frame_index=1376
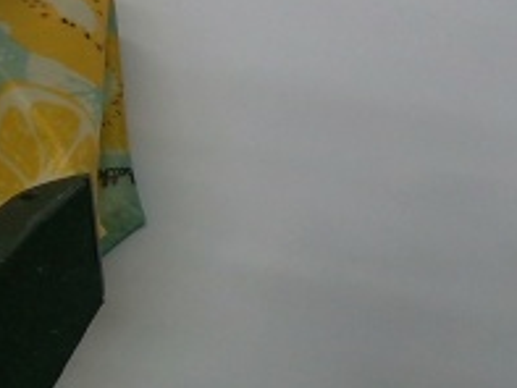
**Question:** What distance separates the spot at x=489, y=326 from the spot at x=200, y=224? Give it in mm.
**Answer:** 82 mm.

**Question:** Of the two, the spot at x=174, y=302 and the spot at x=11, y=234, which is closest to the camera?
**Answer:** The spot at x=11, y=234.

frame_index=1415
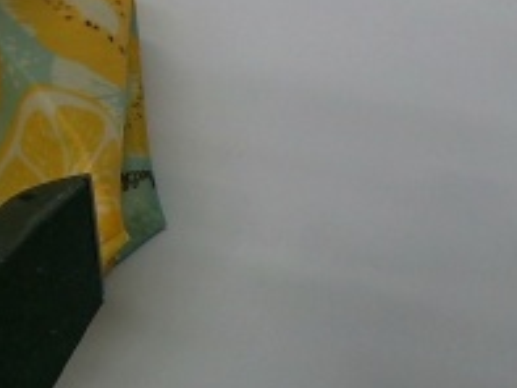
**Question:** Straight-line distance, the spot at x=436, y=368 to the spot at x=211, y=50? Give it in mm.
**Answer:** 123 mm.

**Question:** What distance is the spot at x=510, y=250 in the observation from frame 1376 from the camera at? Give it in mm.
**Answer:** 159 mm.

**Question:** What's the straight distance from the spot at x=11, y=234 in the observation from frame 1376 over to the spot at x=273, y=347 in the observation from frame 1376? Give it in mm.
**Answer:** 84 mm.

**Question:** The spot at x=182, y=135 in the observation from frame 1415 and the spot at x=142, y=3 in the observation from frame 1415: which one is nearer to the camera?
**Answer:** The spot at x=182, y=135 in the observation from frame 1415.

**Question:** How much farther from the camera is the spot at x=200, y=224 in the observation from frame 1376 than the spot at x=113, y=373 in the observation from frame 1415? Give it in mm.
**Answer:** 21 mm.

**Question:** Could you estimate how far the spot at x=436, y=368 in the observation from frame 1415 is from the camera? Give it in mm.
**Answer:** 142 mm.

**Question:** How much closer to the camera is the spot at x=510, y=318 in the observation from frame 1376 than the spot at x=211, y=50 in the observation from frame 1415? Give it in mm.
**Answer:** 45 mm.

